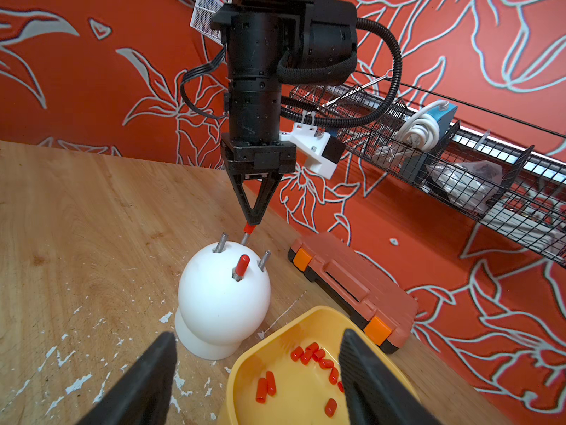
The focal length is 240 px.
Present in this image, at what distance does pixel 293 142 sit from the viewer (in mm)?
308

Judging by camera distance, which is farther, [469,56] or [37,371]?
[469,56]

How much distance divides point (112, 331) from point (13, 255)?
160 mm

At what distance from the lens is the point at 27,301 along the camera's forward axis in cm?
23.3

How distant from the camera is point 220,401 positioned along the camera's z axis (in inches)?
10.25

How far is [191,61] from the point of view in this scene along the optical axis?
2.136 feet

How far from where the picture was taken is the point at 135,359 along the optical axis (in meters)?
0.246

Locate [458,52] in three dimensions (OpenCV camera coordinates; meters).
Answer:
(0.373, -0.321, 0.547)

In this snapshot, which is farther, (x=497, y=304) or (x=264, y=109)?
(x=497, y=304)

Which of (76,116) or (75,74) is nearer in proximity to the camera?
(75,74)

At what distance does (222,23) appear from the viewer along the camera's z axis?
0.768ft

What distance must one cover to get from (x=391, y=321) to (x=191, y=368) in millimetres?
366

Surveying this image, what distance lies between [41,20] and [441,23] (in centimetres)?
83.6

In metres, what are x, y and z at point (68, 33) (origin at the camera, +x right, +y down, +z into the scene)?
(-0.450, -0.349, 0.443)

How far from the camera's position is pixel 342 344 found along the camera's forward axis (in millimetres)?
97

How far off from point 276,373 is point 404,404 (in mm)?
300

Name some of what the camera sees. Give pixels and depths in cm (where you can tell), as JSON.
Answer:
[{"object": "dome", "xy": [220, 305], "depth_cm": 25.3}, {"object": "bench", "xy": [18, 227], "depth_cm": 29.2}, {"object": "red sleeve", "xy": [248, 229]}]

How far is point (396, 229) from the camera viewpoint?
26.23 inches
